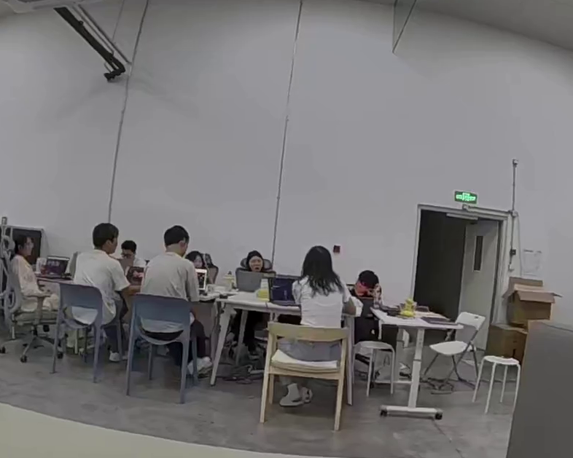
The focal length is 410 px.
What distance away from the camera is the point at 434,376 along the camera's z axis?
13.933 feet

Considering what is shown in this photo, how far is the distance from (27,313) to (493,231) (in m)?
6.50

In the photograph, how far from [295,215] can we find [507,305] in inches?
141.15

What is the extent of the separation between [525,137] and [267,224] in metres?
4.50

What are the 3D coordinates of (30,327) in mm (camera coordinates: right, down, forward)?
(-2777, 971, 3857)

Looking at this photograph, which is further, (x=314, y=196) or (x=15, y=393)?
(x=314, y=196)

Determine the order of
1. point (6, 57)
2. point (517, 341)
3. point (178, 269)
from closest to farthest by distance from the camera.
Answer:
1. point (178, 269)
2. point (517, 341)
3. point (6, 57)

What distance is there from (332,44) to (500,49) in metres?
2.95

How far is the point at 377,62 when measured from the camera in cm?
624.0

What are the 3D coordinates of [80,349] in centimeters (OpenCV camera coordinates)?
(-213.4, 118.1, 381.8)

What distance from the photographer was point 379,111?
20.258 feet

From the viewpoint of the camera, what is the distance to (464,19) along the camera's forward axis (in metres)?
6.29

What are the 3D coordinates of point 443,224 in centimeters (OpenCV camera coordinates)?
(267.8, -11.7, 678.5)

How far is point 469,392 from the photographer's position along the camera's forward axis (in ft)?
12.09

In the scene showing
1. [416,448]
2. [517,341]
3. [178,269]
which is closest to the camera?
[416,448]

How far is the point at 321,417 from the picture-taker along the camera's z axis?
2.84m

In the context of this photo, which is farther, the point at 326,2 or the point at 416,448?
the point at 326,2

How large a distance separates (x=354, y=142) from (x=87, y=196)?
424.4 centimetres

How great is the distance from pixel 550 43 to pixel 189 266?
7426 mm

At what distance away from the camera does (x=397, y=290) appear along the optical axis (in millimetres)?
5949

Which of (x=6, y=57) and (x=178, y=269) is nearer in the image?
(x=178, y=269)

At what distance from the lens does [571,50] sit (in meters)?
6.23

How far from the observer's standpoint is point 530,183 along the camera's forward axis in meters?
6.06
